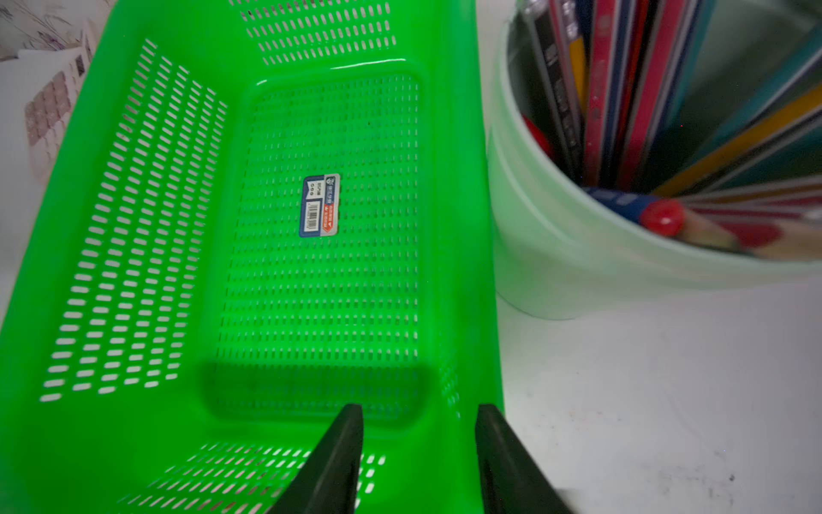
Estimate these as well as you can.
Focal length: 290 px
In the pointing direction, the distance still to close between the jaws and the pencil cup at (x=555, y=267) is 3.2cm.
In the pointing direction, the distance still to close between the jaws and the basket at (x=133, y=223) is 12.4cm.
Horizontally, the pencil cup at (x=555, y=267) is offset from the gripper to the right.
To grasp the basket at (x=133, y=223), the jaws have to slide left.
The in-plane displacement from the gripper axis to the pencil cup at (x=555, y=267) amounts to 5.3cm right and 3.6cm up.
